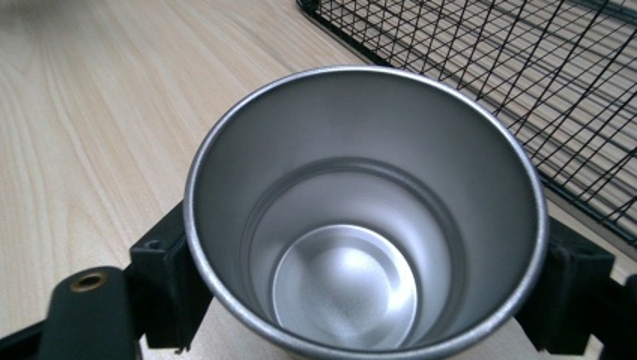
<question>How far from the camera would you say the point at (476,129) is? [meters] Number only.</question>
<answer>0.077</answer>
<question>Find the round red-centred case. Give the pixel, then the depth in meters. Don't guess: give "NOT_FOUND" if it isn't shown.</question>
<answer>NOT_FOUND</answer>
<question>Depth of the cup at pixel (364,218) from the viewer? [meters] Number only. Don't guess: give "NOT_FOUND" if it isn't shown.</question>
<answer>0.118</answer>
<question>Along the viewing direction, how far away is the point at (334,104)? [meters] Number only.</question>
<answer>0.091</answer>
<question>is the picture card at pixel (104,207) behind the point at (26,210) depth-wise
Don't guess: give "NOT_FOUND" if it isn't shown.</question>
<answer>NOT_FOUND</answer>
